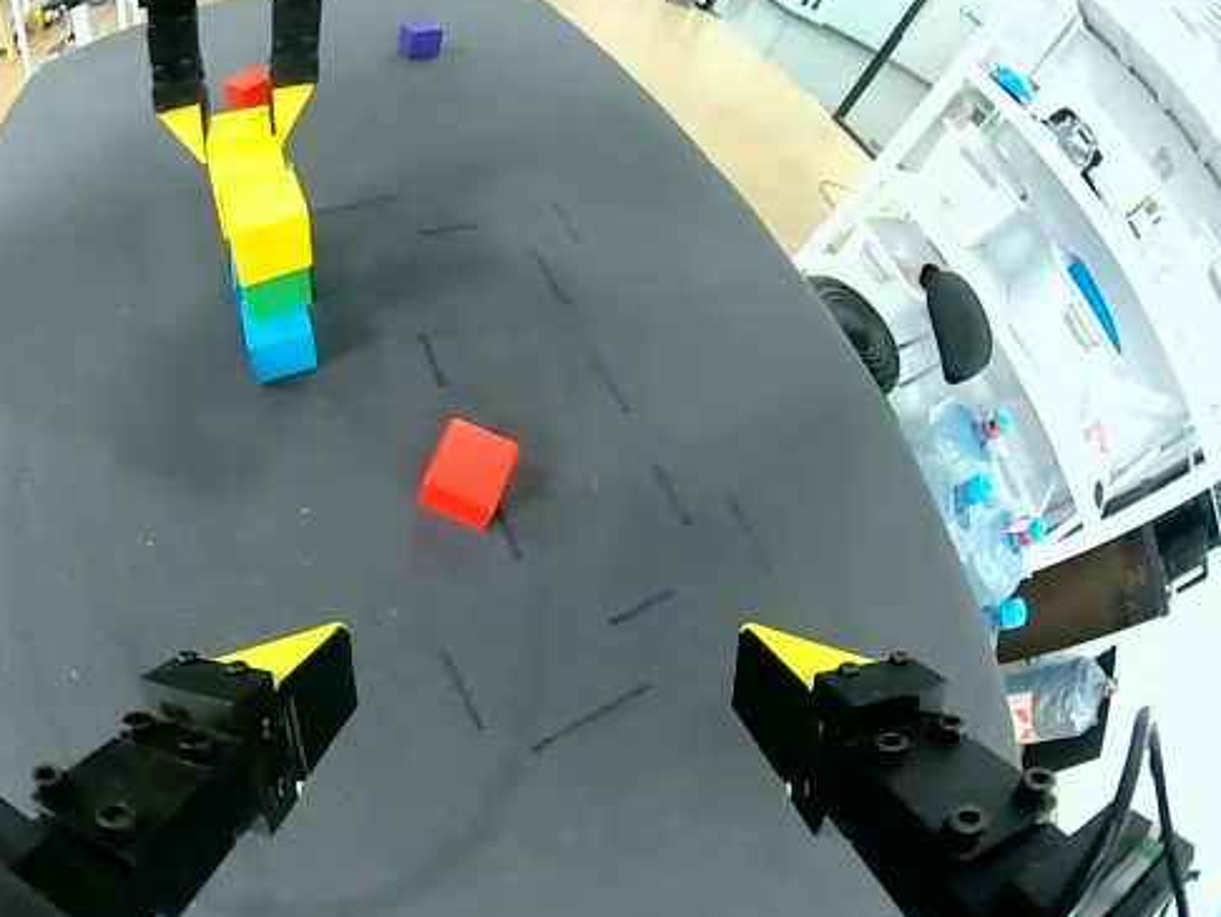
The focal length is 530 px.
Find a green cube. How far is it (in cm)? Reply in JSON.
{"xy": [282, 295], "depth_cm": 18.7}
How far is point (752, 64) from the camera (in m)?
2.44
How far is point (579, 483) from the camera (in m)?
0.25
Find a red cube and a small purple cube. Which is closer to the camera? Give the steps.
Red cube: at (466, 478), depth ≈ 20.2 cm
Small purple cube: at (423, 36), depth ≈ 35.3 cm
Depths: 20.2 < 35.3
Answer: red cube
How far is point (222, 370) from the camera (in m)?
0.22
